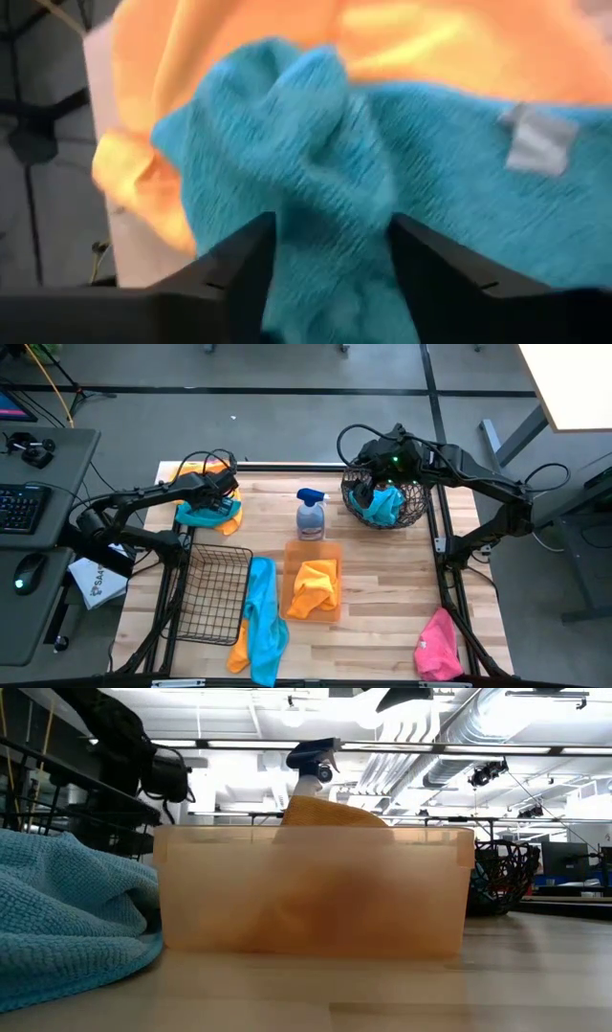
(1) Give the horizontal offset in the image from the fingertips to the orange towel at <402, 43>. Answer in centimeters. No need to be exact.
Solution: Right: 4 cm.
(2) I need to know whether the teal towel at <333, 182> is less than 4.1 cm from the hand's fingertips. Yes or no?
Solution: Yes.
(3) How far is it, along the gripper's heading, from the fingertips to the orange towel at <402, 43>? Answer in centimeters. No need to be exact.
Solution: 8 cm.
